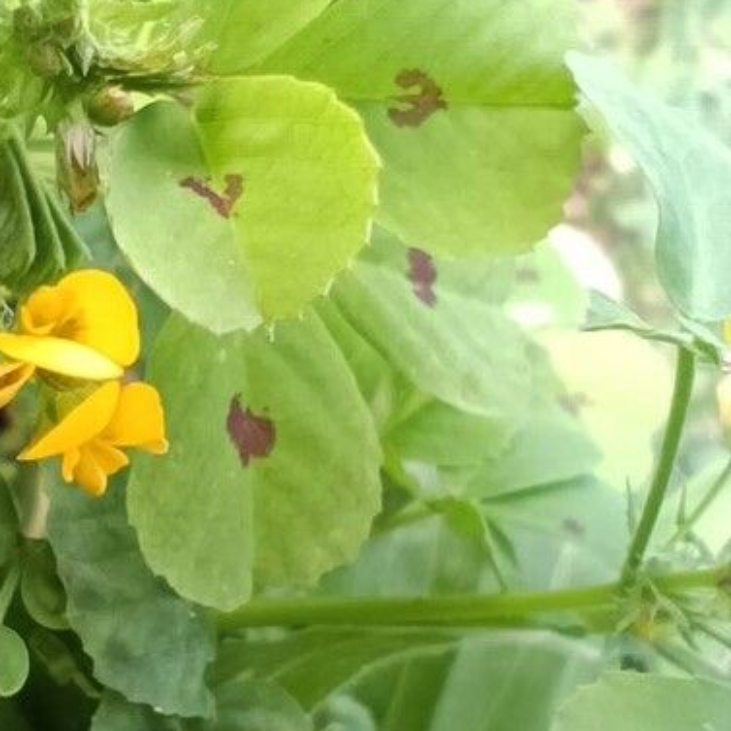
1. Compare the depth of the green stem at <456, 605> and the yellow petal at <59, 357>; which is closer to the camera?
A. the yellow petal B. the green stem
A.
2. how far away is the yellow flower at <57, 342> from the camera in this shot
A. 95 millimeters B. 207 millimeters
A.
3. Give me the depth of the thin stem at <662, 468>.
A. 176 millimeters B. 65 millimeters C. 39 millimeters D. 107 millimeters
D.
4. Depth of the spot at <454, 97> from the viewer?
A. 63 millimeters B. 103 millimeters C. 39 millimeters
B.
